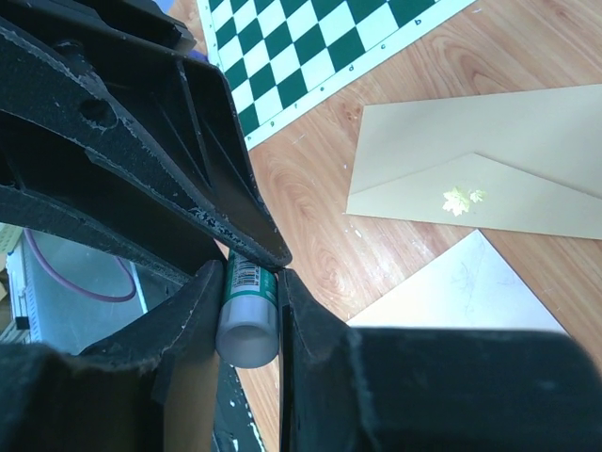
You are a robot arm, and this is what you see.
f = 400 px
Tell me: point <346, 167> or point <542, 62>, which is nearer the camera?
Point <542, 62>.
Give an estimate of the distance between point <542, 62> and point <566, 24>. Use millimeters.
31 mm.
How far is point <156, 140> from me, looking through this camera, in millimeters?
122 mm.
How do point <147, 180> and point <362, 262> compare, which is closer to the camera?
Point <147, 180>.
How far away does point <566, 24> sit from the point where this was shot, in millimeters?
320 mm.
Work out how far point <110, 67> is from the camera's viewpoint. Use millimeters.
114 mm.
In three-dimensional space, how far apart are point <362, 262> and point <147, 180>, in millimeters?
298 mm.
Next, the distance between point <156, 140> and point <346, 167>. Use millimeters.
308 mm.
